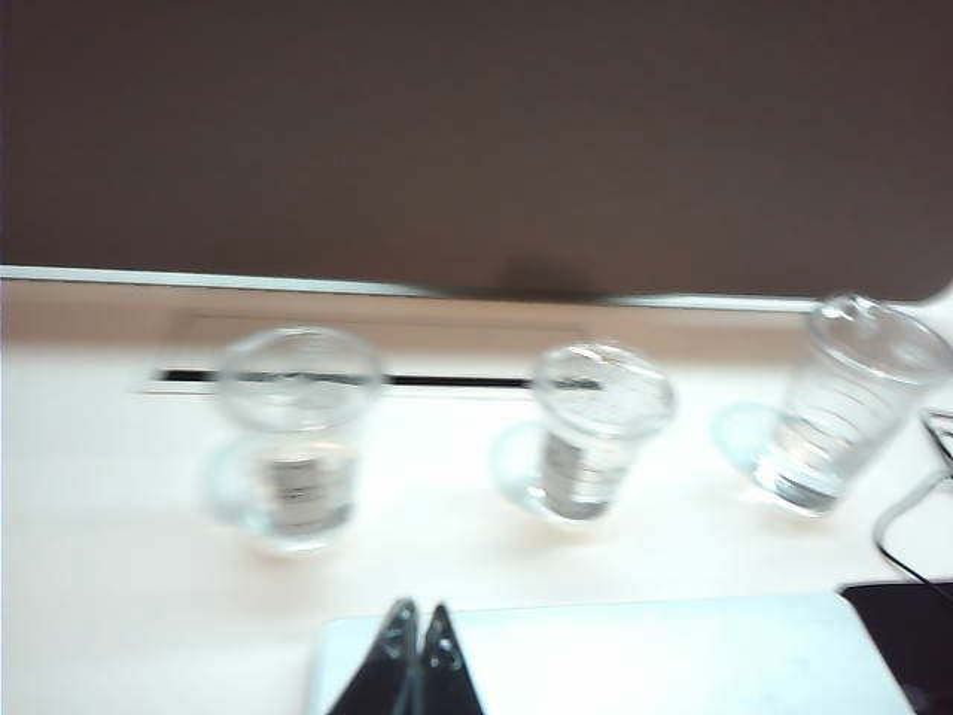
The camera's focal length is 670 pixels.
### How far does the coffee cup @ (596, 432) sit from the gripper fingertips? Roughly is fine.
32 cm

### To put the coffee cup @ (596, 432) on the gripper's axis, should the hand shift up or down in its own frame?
down

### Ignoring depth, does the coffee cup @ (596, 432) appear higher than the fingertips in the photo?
yes

